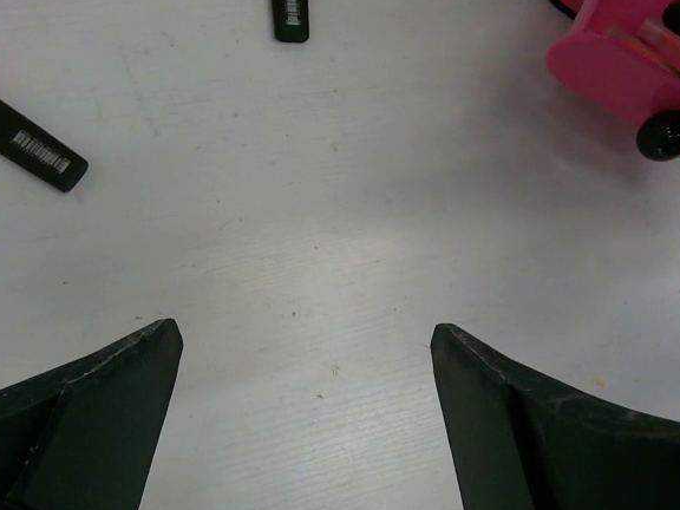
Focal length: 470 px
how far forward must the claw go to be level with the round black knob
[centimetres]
approx. 16.3 centimetres
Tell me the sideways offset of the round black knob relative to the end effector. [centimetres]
right by 21.4 centimetres
